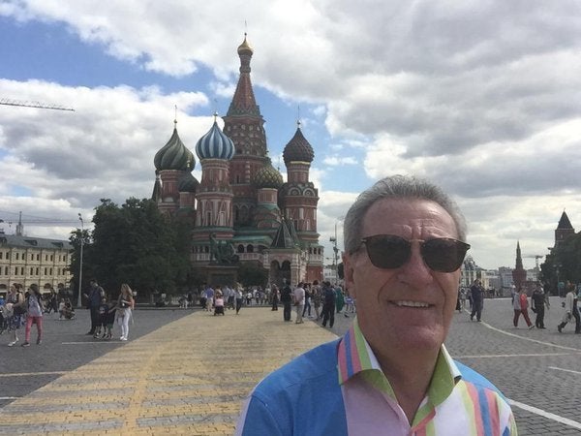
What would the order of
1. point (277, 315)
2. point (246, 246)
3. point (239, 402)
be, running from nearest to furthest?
point (239, 402)
point (277, 315)
point (246, 246)

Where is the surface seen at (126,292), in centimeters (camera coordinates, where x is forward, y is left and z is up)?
(1620, 475, -214)

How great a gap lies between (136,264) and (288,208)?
125 feet

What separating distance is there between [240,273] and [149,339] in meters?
46.2

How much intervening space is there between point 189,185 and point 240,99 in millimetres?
14555

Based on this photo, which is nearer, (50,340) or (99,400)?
(99,400)

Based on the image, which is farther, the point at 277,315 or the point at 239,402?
the point at 277,315

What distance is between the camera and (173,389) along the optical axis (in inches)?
326

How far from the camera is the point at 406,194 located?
188cm

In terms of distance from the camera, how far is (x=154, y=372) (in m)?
9.91

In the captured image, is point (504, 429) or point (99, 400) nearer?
point (504, 429)

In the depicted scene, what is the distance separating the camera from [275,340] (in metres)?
14.8

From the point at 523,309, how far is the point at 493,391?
1956cm

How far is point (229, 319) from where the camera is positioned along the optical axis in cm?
2442

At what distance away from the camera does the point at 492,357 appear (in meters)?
12.0

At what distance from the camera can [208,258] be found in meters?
67.5

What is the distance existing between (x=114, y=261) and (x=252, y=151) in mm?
39102

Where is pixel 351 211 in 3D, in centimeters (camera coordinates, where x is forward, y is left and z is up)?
(197, -21, 2)

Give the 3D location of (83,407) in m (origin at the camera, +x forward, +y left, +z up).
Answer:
(7.17, 2.65, -2.42)

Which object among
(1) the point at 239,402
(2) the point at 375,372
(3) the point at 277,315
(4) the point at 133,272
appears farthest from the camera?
(4) the point at 133,272

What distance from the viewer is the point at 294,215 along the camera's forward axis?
77250 mm

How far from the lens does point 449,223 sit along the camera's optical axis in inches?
75.2

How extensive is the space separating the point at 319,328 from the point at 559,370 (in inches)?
365
